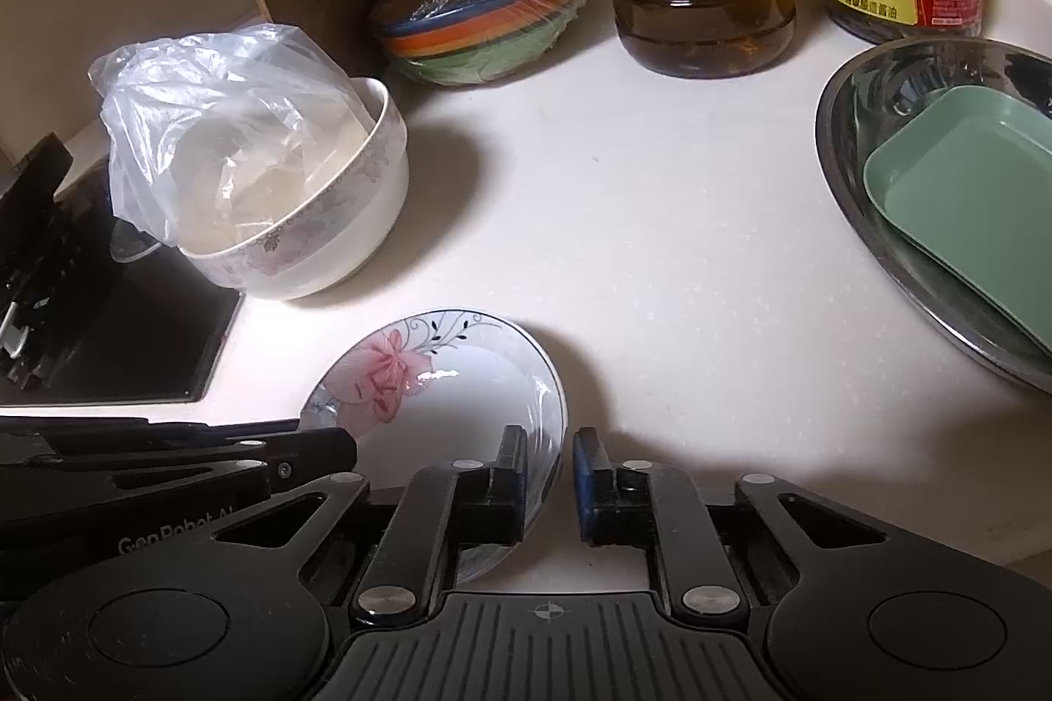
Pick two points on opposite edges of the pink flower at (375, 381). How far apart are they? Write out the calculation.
Real span ≈ 2.5 cm
Edges: (346, 354), (400, 405)
Apparent span = √((400 - 346)² + (405 - 354)²) = 74 px
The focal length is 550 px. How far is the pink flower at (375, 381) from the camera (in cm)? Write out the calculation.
Distance = focal length × real span / apparent span = 550 × 2.5 / 74 = 18.6 cm
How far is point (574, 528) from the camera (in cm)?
15.7
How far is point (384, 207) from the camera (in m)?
0.239
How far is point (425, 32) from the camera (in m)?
0.300
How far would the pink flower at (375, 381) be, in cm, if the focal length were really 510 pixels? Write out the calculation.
Distance = focal length × real span / apparent span = 510 × 2.5 / 74 = 17.2 cm
